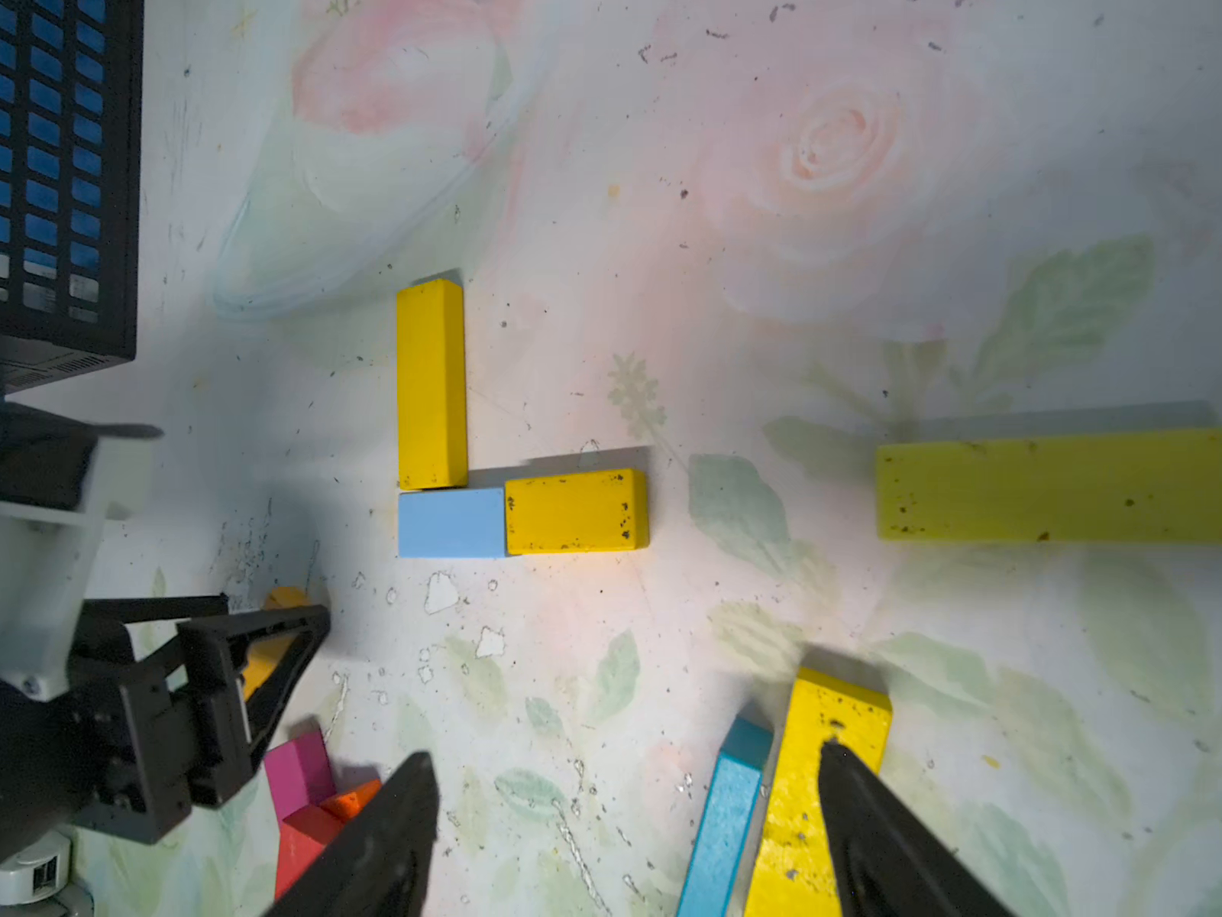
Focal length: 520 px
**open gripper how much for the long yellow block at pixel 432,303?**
3.3 cm.

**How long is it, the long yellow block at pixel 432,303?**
9.0 cm.

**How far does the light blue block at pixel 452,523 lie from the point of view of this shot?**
23.0 cm.

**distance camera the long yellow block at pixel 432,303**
24.1 cm.

